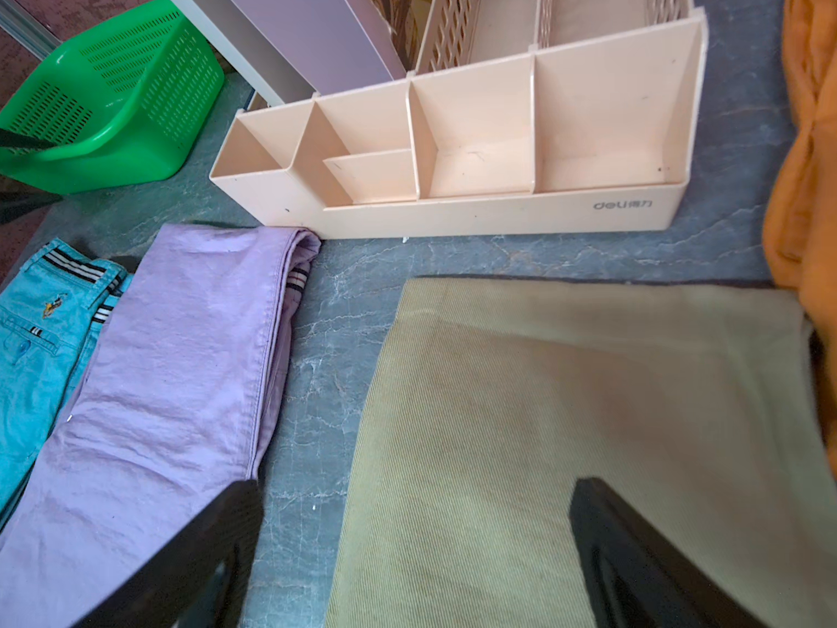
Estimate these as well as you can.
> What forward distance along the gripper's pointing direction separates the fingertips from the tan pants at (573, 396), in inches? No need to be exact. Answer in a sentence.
The gripper's remaining advance to be level with the tan pants at (573, 396) is 4 inches.
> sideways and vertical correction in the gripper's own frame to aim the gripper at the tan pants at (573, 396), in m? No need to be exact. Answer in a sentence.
Aligning the claw with the tan pants at (573, 396) in the gripper's frame takes 0.09 metres to the right and 0.06 metres down.
